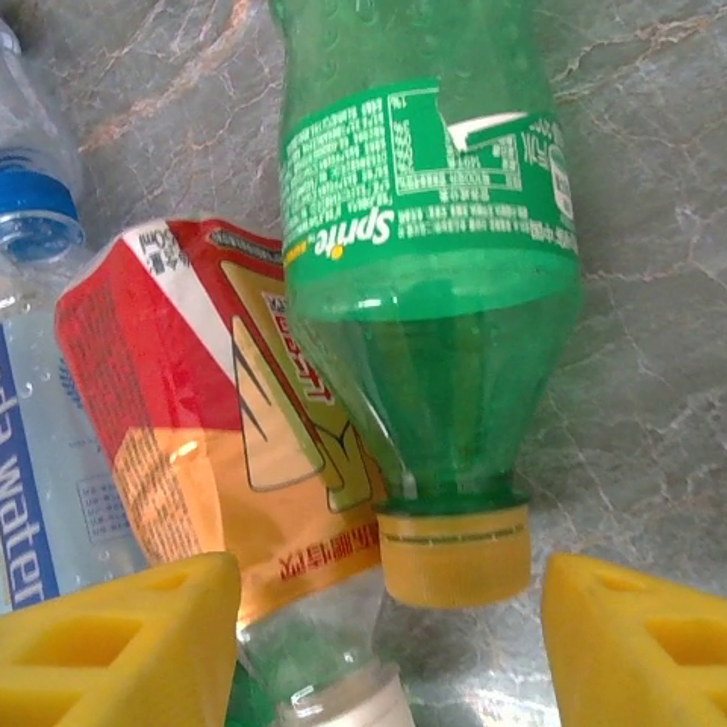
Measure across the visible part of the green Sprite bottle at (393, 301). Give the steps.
Physical span ~ 5.6 cm
Edge pixels: (288, 307), (580, 291)
Apparent span = sqrt((580 - 288)**2 + (307 - 291)**2) = 292 px
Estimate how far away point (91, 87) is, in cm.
23.9
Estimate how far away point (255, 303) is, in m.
0.135
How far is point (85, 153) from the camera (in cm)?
23.8
